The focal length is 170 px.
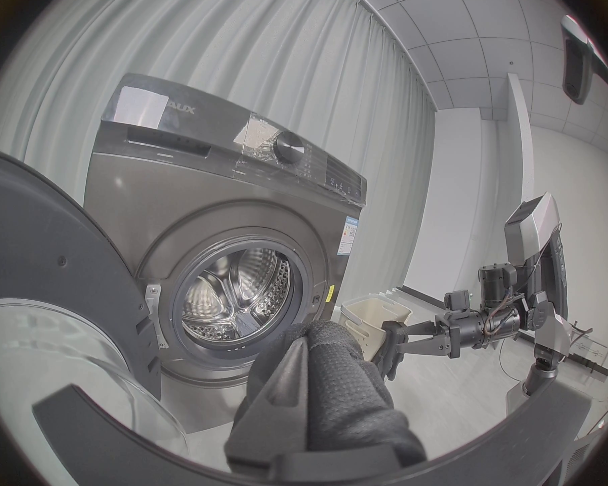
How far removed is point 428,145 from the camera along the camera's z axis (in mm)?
1983

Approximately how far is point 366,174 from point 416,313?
61.51 inches

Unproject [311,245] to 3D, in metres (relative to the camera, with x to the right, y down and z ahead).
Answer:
(0.017, 0.005, 0.413)

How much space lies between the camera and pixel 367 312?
3.084 ft

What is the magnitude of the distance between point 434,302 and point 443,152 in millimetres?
2223

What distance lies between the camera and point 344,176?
1.360 feet

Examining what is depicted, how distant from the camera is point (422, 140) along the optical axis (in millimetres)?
1837

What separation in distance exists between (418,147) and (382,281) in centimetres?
173.1

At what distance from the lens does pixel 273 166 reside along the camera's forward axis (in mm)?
281

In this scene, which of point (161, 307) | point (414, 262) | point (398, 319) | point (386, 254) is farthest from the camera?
point (414, 262)

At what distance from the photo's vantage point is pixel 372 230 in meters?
1.468

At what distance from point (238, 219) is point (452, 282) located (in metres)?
2.696

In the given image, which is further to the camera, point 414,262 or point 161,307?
point 414,262

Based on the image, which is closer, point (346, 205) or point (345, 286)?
point (346, 205)

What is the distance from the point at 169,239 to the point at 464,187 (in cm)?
299.1

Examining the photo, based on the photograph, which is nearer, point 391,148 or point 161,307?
point 161,307

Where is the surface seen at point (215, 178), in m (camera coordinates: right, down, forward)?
(-0.131, -0.096, 0.236)

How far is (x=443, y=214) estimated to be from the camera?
203.0cm

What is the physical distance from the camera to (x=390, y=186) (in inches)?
58.97

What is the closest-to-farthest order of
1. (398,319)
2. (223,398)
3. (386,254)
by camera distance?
(223,398) < (398,319) < (386,254)

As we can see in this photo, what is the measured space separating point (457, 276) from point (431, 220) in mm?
872

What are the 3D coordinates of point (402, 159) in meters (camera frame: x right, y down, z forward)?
(1.018, -0.879, 1.557)

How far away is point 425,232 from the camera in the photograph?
2203mm
